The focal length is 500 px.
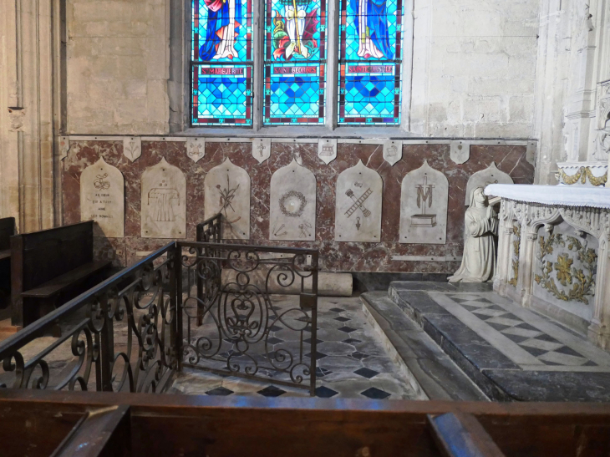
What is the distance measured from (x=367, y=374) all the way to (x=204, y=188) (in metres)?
3.29

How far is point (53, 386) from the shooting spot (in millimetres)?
3195

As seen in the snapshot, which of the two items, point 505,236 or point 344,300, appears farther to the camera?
point 344,300

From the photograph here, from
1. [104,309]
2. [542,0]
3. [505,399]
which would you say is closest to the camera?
[104,309]

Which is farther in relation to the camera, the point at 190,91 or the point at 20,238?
the point at 190,91

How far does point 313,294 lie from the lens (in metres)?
2.99

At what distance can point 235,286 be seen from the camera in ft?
18.6

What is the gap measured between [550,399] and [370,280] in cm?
342

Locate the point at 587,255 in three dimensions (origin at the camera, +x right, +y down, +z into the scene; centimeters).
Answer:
(200, 19, 354)

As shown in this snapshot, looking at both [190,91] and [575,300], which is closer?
[575,300]

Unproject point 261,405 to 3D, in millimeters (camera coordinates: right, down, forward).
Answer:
(-88, 355, 1003)

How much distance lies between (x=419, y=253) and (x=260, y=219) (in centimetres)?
192

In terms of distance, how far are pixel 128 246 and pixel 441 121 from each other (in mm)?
3977

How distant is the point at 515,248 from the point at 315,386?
247 cm

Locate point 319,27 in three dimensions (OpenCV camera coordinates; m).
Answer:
(0.18, -2.46, 6.14)

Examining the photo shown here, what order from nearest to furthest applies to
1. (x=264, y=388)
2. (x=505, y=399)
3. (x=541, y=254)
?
1. (x=505, y=399)
2. (x=264, y=388)
3. (x=541, y=254)

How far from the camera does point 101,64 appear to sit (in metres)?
5.83

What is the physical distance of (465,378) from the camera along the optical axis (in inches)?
125

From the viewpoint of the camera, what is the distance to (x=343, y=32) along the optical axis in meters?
6.16

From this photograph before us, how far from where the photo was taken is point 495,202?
5230 millimetres

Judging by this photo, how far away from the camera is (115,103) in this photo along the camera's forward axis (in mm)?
5852

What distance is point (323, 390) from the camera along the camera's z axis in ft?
10.6

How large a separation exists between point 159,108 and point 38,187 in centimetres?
167
